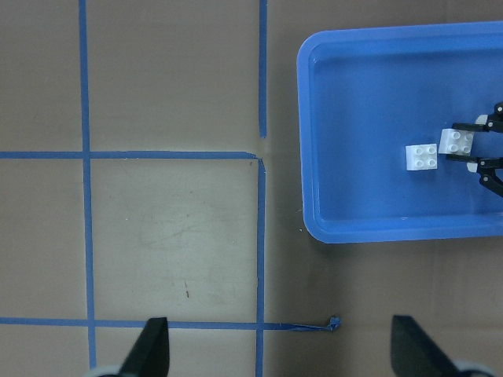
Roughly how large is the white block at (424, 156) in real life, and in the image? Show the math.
Physical span ~ 3.8 cm
Edges: (407, 157), (436, 156)
Span in pixels = sqrt((436 - 407)**2 + (157 - 156)**2) = 29 px
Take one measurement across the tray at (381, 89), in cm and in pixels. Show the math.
Physical span ~ 26.4 cm
Edges: (399, 27), (408, 238)
Span in pixels = sqrt((408 - 399)**2 + (238 - 27)**2) = 211 px
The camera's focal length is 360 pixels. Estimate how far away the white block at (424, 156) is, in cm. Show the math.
Distance = focal length * physical span / span in pixels = 360 * 3.8 / 29 = 47.2 cm
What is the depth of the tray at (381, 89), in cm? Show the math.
Distance = focal length * physical span / span in pixels = 360 * 26.4 / 211 = 45.0 cm
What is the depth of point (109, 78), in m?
0.495
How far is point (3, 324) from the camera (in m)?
0.528
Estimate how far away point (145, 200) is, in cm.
50.7
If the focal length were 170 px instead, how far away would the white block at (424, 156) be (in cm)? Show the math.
Distance = focal length * physical span / span in pixels = 170 * 3.8 / 29 = 22.3 cm
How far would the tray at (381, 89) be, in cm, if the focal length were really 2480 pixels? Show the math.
Distance = focal length * physical span / span in pixels = 2480 * 26.4 / 211 = 310.3 cm
